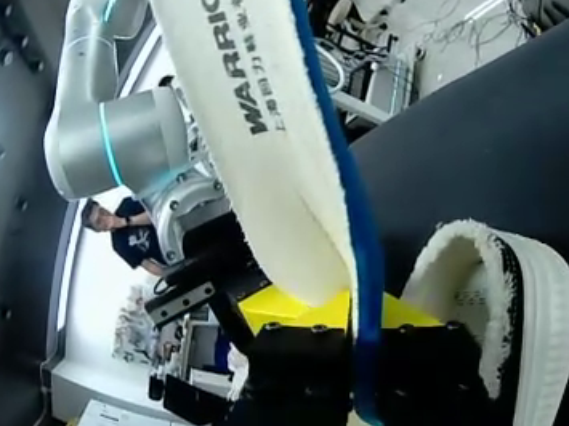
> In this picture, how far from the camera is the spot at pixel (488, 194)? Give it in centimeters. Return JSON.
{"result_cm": 17.3}
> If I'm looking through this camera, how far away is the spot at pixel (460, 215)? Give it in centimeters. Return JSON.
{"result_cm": 19.3}
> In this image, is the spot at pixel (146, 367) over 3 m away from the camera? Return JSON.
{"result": true}
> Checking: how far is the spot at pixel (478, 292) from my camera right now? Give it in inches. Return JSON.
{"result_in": 6.4}
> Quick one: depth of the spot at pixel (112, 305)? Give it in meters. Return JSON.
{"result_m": 4.005}
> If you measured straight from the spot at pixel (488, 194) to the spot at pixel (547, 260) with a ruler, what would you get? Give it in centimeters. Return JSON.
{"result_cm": 7.4}
